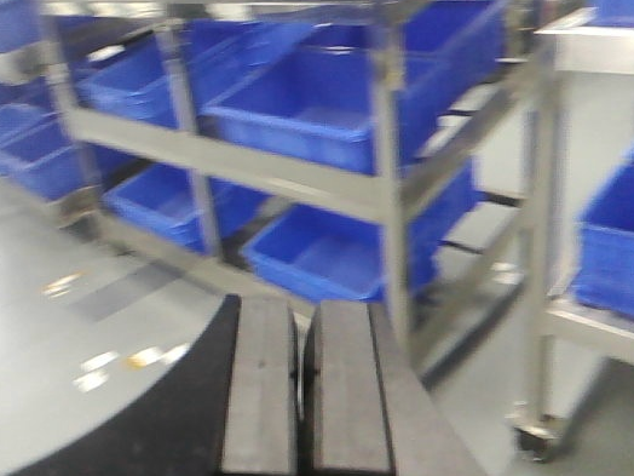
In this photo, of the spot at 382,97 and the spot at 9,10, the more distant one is the spot at 9,10.
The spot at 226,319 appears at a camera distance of 0.1 m.
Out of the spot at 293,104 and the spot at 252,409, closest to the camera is the spot at 252,409.
